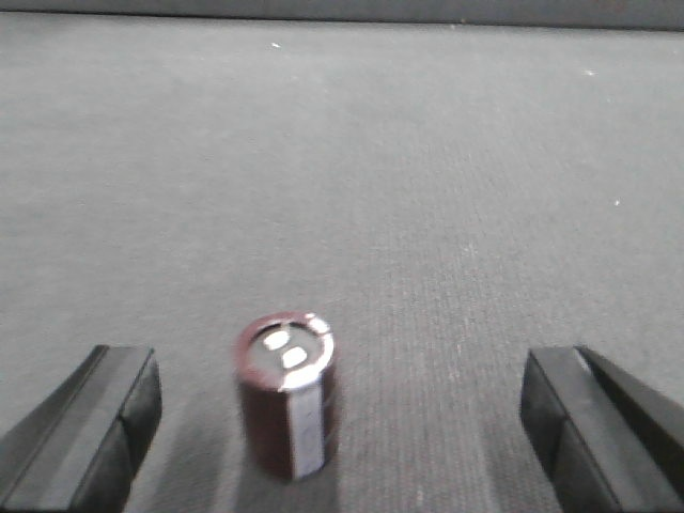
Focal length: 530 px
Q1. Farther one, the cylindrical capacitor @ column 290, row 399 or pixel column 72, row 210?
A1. Pixel column 72, row 210

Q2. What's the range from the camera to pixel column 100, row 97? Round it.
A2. About 0.40 metres

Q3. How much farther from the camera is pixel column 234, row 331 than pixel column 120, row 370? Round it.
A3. About 0.11 metres

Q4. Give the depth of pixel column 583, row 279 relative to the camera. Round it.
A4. About 0.25 metres

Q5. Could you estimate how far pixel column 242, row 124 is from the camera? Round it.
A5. About 0.38 metres

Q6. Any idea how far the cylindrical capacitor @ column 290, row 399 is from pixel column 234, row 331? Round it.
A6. About 0.08 metres

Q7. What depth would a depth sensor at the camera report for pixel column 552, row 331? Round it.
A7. About 0.22 metres

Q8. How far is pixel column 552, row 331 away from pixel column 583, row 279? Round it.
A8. About 0.05 metres

